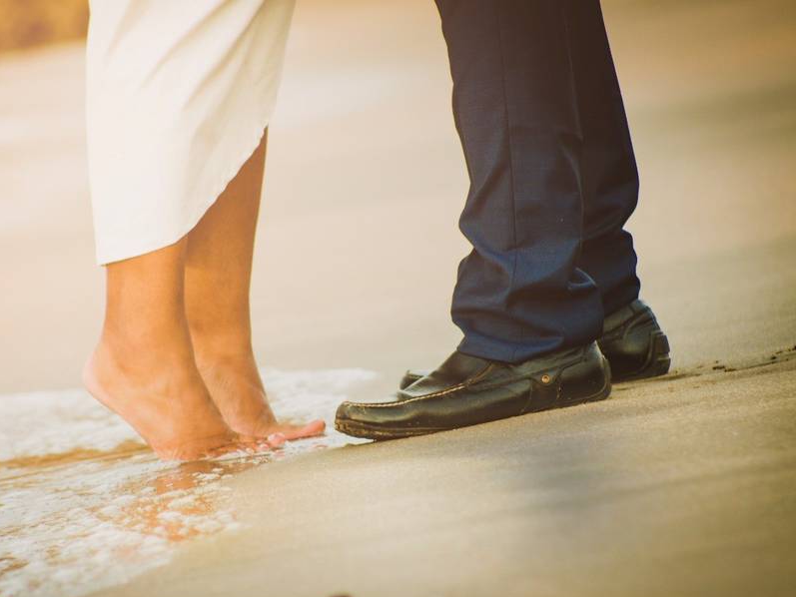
How much does the shoe sole @ (417, 432) measure along its longest side?
0.28 meters.
Tell me the distance from the camera to the black loafer @ (480, 393).
1.81 meters.
What's the overall length of the black loafer @ (480, 393)?
0.29 meters.
